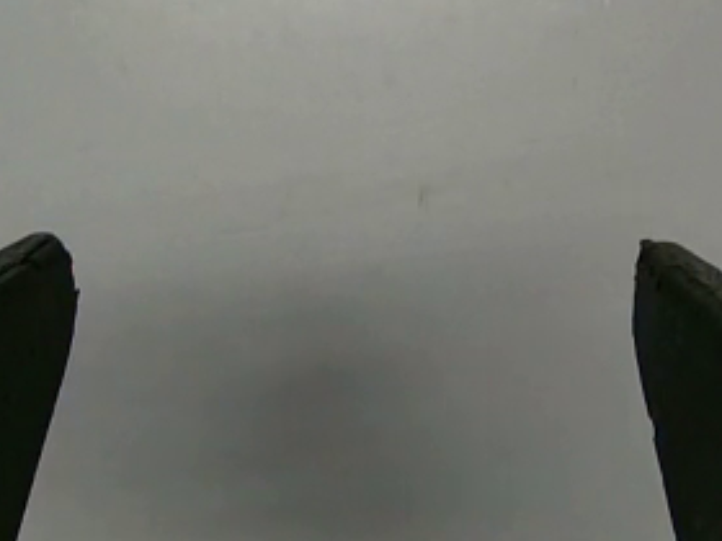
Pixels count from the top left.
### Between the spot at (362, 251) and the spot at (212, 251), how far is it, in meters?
0.045 meters.

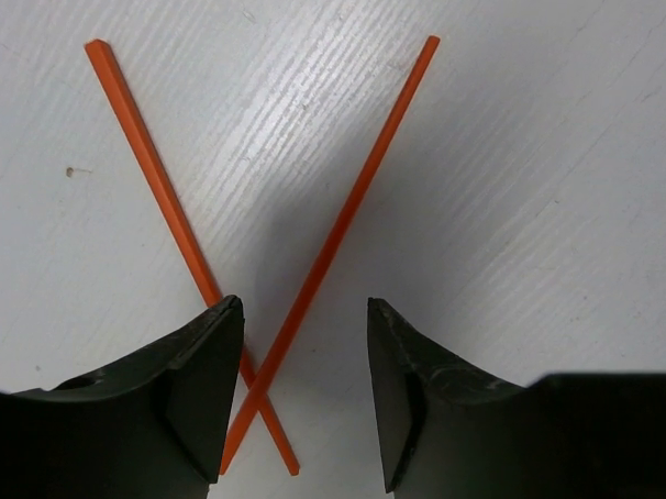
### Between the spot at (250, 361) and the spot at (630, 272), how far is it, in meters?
0.153 meters.

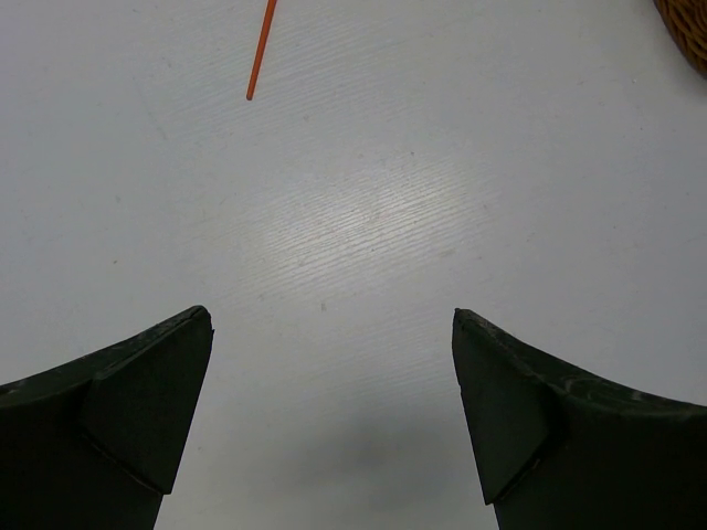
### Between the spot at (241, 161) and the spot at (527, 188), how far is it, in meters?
0.226 meters.

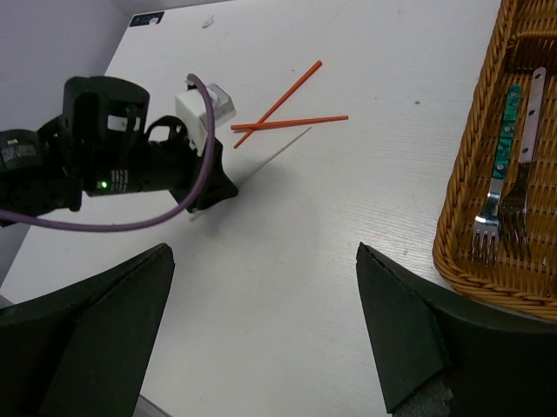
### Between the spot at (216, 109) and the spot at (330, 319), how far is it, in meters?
0.266 meters.

